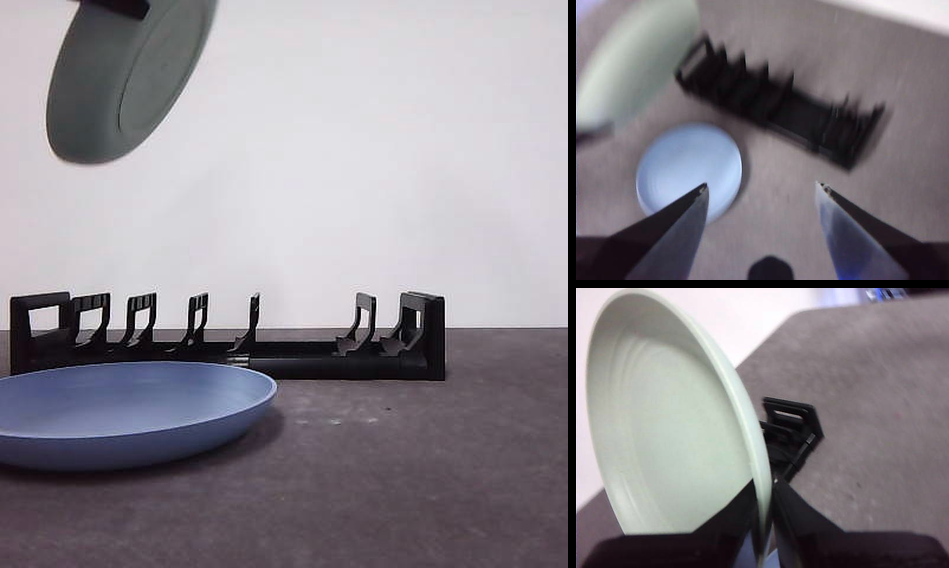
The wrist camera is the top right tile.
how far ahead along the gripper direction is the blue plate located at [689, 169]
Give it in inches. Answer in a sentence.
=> Moving straight along its axis, the tool tip reaches the level of the blue plate located at [689, 169] after 14 inches.
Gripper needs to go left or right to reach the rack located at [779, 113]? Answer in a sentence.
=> The lateral correction needed for the rack located at [779, 113] is to the right.
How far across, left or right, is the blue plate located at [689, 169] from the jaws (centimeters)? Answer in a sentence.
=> The side offset from the fingertips to the blue plate located at [689, 169] works out to 15 centimeters left.
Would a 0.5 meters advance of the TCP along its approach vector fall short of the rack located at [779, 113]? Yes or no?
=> No
